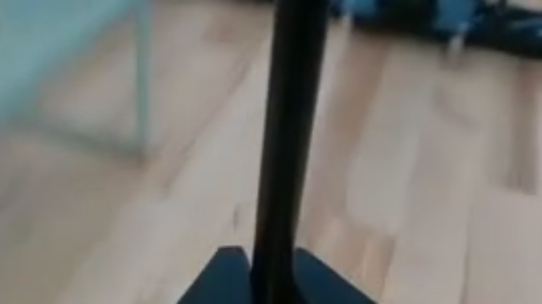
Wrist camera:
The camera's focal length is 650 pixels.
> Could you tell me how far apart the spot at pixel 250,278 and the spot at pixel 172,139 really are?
Approximately 0.415 m.
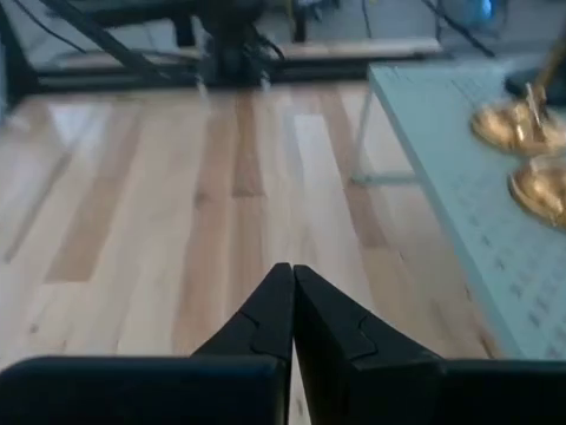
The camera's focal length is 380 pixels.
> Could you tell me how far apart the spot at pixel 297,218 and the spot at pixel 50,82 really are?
Approximately 0.516 m.
